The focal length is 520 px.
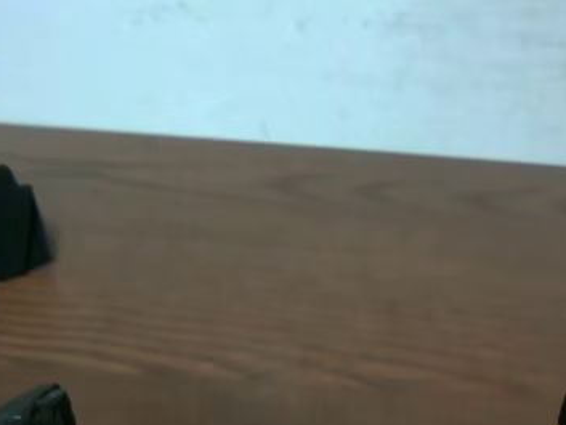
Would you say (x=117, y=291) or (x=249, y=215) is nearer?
(x=117, y=291)

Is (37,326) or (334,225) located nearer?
(37,326)

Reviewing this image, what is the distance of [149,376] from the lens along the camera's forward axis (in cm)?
31.4

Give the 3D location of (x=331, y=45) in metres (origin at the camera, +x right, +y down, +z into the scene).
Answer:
(0.052, -0.178, 0.559)

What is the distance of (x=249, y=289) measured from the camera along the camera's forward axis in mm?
386

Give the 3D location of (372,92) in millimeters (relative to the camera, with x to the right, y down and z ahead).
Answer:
(102, -135, 582)

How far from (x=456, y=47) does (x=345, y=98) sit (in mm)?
130

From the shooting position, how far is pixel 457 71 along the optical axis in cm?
56.3

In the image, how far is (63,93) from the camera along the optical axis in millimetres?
610

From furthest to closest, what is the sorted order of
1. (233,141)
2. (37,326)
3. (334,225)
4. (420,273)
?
1. (233,141)
2. (334,225)
3. (420,273)
4. (37,326)

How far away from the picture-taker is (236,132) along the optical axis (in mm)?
618

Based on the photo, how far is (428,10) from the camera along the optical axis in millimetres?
534

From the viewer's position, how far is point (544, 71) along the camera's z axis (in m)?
0.555

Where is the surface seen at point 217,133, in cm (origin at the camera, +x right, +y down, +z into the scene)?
(-7.6, -9.2, 62.1)

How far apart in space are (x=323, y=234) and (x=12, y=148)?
36.0 centimetres

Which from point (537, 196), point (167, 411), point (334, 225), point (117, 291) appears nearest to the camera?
point (167, 411)

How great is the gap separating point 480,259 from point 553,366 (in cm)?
12.1

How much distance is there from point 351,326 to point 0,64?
49.5 centimetres

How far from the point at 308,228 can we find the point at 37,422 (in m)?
0.382

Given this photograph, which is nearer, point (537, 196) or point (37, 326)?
point (37, 326)

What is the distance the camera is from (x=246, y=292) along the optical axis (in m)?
0.384

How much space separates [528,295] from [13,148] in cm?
53.3

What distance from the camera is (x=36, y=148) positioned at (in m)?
0.584
